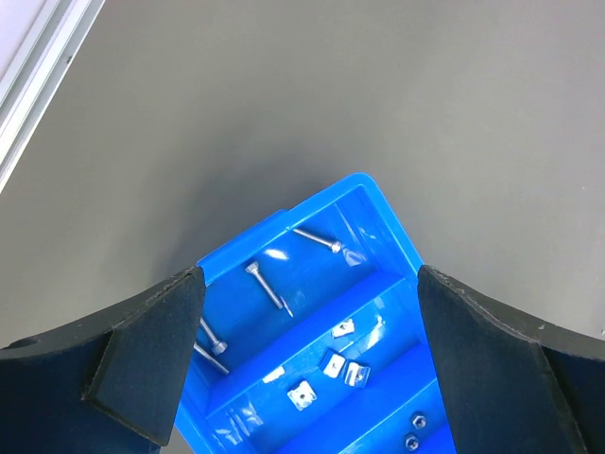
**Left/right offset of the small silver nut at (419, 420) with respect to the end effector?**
Right by 0.11 metres

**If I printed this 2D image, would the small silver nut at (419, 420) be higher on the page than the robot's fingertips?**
No

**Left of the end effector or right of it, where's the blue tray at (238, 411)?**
Left

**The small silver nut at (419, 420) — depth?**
Approximately 0.35 metres

